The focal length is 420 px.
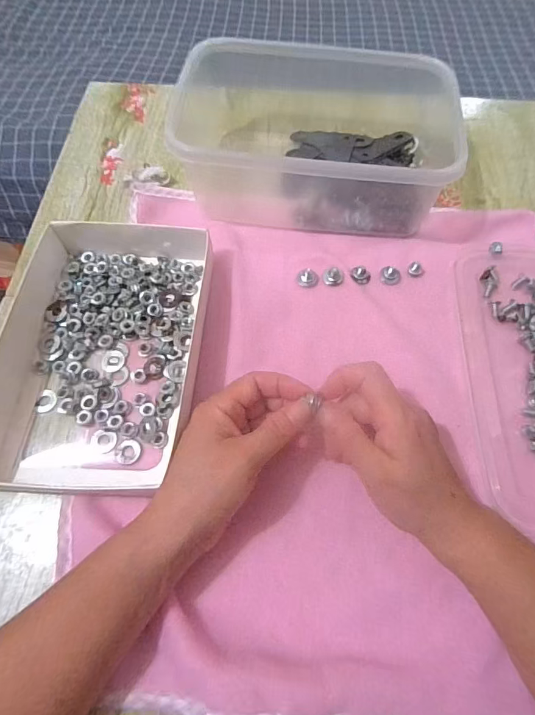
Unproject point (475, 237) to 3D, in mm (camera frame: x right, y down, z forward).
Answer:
(195, -113, 369)

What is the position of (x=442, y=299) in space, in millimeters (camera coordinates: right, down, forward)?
(152, -51, 347)

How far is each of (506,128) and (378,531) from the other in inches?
18.06

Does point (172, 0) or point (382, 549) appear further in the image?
point (172, 0)

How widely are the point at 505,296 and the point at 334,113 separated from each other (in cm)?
28.8

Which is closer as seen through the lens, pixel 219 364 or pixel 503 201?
pixel 219 364

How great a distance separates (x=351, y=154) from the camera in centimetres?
40.1

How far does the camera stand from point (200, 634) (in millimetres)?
260

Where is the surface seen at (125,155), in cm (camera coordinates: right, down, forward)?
(-14.7, -21.4, 43.8)

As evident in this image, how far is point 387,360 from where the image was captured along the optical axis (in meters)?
0.327

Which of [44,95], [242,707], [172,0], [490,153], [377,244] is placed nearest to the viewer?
[242,707]

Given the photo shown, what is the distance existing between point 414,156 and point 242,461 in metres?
0.350

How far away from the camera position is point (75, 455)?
1.039 feet

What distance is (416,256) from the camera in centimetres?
36.7

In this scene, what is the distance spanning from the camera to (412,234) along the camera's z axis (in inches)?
14.77

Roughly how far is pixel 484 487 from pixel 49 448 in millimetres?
312

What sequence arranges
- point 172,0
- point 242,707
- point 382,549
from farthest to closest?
1. point 172,0
2. point 382,549
3. point 242,707

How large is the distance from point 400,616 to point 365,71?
19.74 inches

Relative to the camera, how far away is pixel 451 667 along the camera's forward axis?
0.831 feet

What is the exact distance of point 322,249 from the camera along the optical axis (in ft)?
1.233

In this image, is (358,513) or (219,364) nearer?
(358,513)

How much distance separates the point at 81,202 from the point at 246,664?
400 mm

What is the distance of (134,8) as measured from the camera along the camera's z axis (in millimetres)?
713
